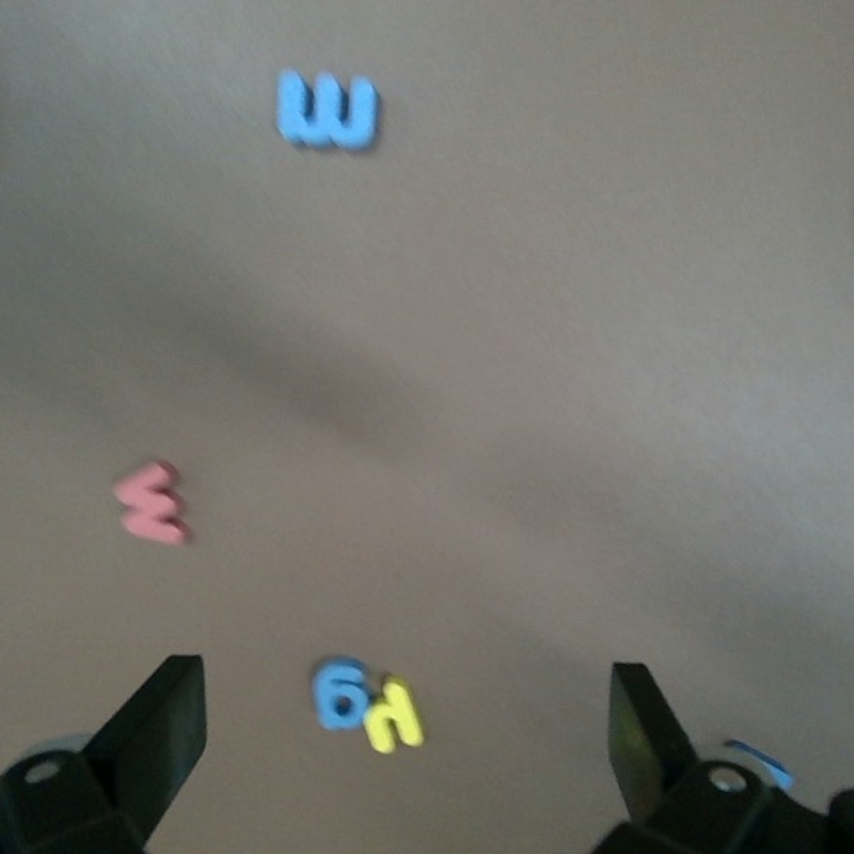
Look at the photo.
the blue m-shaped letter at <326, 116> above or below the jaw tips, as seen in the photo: above
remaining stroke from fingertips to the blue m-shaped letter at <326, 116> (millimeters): 115
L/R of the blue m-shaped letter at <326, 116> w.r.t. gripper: left
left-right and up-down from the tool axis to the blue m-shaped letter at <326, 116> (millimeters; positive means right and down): (-38, -175)
